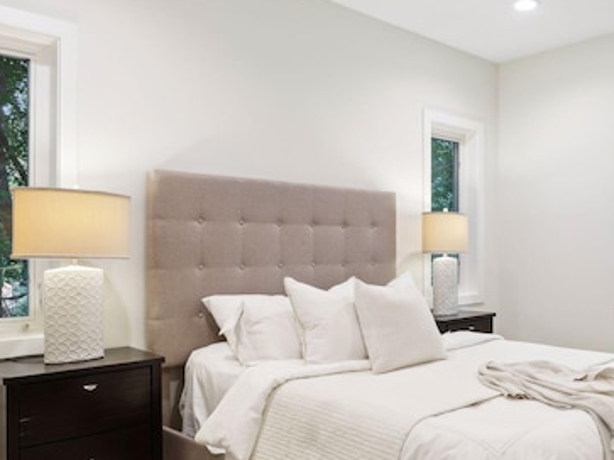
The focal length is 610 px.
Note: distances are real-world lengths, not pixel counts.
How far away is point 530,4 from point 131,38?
241cm

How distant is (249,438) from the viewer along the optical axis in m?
2.33

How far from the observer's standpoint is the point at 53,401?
8.15 feet

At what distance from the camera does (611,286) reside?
4192 millimetres

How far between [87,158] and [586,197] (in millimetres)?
3406

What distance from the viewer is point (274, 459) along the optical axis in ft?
7.30

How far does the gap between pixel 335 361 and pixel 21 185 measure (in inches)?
63.9

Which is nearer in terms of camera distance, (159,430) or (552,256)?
(159,430)

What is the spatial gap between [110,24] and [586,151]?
3324mm

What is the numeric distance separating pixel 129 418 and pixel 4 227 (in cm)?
103

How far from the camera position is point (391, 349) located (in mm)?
2623

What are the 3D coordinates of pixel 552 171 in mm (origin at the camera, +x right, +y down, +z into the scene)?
(1944, -466, 4614)

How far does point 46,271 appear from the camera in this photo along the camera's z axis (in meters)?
2.75

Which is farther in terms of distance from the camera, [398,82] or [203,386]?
[398,82]

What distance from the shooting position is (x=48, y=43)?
299 cm

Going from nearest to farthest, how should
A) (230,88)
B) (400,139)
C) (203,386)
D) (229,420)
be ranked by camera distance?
(229,420)
(203,386)
(230,88)
(400,139)

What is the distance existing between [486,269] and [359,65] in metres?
2.00

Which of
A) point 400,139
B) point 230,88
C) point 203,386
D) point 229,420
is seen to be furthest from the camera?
point 400,139

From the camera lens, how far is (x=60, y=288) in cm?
264

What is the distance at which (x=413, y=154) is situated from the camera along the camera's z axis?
14.5ft

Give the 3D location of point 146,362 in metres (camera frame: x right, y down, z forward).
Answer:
(-0.67, 0.57, 2.69)

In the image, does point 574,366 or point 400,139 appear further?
point 400,139

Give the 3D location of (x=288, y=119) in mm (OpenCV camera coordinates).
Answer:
(-99, -671, 3768)
